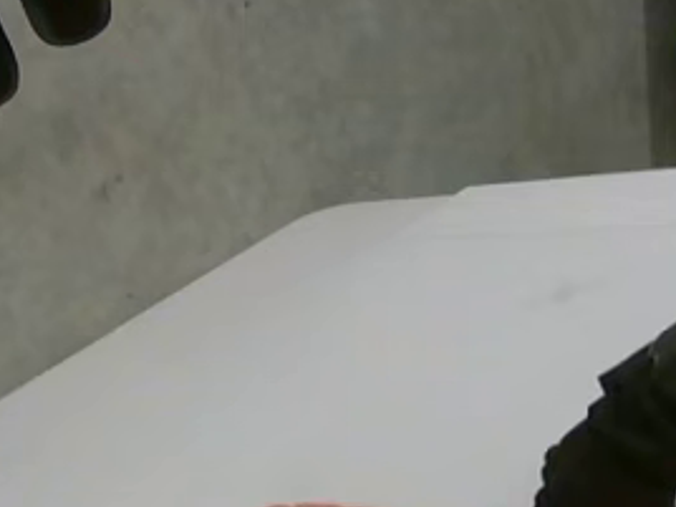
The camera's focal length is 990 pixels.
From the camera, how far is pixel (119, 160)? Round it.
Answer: ~0.83 meters
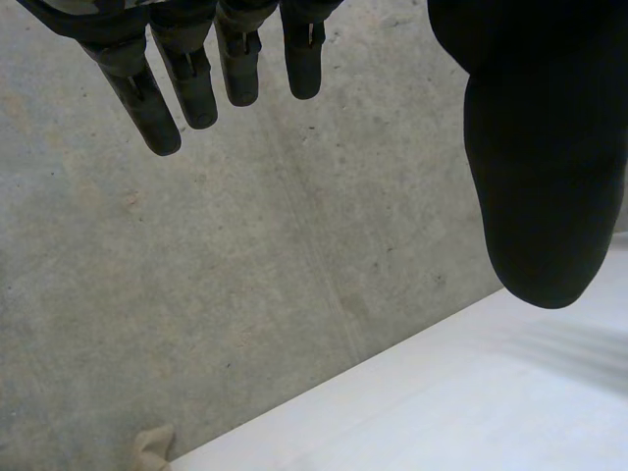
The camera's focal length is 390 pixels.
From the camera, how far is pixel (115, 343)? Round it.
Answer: ~0.59 meters
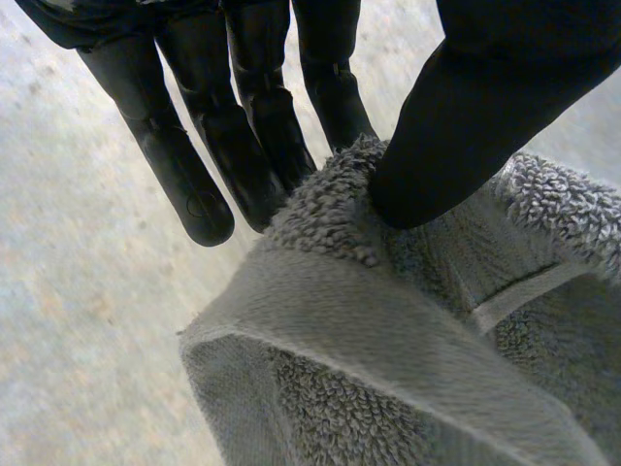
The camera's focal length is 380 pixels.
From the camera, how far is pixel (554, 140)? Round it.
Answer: ~0.94 meters
